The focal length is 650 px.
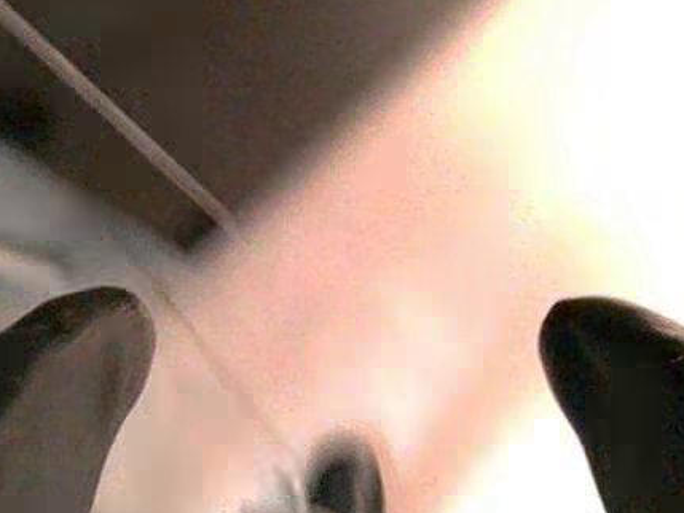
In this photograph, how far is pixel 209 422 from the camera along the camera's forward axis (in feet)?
2.18

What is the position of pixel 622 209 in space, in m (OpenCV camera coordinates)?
(0.272, -0.046, 0.645)

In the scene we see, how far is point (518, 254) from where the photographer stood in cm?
64.7

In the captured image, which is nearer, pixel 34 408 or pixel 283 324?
pixel 34 408

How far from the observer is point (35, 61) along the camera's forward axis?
31.4 cm

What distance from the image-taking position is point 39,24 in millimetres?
285

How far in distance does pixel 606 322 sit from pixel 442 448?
554 mm

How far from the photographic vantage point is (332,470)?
625 mm

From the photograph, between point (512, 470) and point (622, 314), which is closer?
point (622, 314)

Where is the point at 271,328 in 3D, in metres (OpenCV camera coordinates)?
(-0.075, 0.076, 0.676)

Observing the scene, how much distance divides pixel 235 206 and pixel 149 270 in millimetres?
239

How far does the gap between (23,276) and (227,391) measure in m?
0.23

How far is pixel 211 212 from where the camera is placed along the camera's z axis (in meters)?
0.55

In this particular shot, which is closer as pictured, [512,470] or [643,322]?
[643,322]

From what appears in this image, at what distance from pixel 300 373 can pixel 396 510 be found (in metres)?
0.16

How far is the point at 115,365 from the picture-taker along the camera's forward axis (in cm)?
8.7

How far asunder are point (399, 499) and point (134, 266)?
37.9 centimetres

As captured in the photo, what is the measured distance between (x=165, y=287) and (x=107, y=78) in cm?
40.6

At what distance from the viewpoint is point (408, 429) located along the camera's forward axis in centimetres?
62.3

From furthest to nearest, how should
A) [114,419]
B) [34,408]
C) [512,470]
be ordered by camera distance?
[512,470] > [114,419] > [34,408]

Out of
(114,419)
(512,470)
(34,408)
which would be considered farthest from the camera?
(512,470)

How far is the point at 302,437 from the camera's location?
25.26 inches

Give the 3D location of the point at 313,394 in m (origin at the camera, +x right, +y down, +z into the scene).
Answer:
(-0.030, 0.139, 0.650)
